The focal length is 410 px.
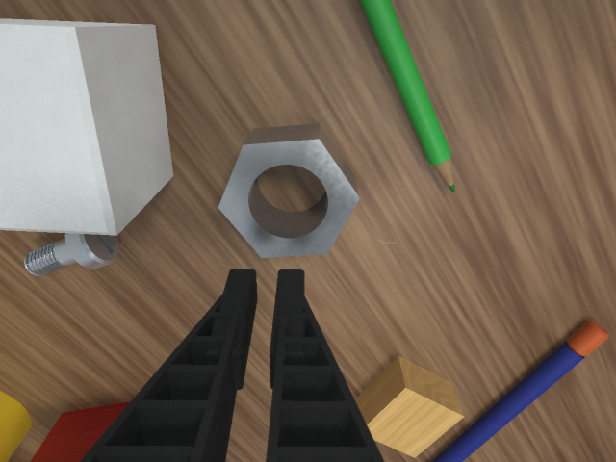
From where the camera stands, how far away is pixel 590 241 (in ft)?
0.50

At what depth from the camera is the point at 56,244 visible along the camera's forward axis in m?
0.15

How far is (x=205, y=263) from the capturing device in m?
0.16

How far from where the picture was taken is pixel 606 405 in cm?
19.2

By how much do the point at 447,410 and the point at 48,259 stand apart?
167mm

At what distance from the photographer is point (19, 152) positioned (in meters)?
0.09

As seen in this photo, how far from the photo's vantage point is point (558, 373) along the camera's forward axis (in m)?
0.17

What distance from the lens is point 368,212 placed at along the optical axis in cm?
15.0

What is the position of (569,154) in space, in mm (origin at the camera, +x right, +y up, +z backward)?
(88, 26, -138)

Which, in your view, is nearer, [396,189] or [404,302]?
[396,189]

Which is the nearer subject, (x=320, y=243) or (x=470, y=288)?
(x=320, y=243)

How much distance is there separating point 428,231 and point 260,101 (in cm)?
7.7

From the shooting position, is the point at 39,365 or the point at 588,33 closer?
the point at 588,33

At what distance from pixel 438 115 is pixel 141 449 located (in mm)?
121

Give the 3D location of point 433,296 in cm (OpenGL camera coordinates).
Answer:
(5.1, -2.7, -16.6)

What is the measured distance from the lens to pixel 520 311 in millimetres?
168

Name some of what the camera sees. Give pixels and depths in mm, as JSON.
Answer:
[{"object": "pen", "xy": [409, 85], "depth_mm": 122}, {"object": "nut", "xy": [278, 223], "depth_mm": 140}, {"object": "block", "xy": [409, 407], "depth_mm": 171}, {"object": "bolt", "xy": [71, 250], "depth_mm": 139}, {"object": "cube", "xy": [80, 125], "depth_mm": 90}]

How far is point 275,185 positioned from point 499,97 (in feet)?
0.26
